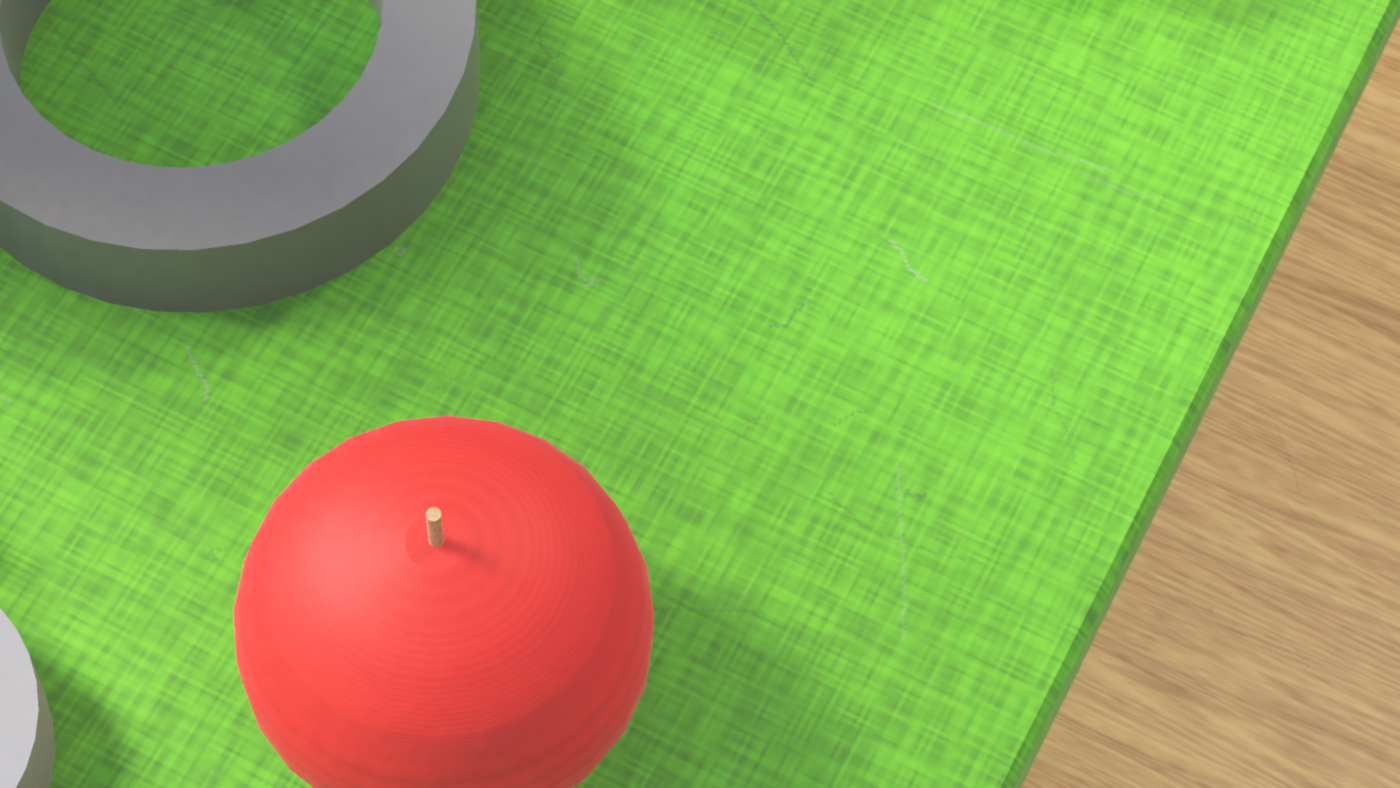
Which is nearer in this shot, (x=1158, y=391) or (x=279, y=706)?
(x=279, y=706)

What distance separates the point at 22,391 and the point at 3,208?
0.117 ft

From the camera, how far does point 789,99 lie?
637 mm

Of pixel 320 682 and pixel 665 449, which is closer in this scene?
pixel 320 682

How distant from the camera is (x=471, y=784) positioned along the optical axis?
51.6cm

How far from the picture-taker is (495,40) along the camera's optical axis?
642 millimetres

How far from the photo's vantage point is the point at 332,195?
1.951 ft

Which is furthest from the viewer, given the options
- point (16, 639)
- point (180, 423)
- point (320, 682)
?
point (180, 423)

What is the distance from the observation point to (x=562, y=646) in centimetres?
51.4

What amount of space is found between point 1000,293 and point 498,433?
129 millimetres

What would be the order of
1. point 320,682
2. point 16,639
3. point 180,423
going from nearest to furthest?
point 320,682 → point 16,639 → point 180,423

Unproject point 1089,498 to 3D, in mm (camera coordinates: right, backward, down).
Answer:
(75, -595, 20)

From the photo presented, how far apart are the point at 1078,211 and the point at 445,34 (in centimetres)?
13.3

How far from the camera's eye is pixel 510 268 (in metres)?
0.616

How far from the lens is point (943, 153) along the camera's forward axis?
2.073 ft

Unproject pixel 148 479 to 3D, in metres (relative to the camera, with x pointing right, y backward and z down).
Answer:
(-0.106, -0.591, 0.016)

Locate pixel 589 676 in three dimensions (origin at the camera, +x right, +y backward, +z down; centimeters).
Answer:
(-1.9, -51.8, 4.7)

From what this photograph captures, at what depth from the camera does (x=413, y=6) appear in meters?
0.616

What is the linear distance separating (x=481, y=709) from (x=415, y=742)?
0.012 metres

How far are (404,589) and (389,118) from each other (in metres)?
0.128

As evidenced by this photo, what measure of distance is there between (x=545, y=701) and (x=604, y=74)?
17.2cm

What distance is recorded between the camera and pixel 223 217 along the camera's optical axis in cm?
59.1
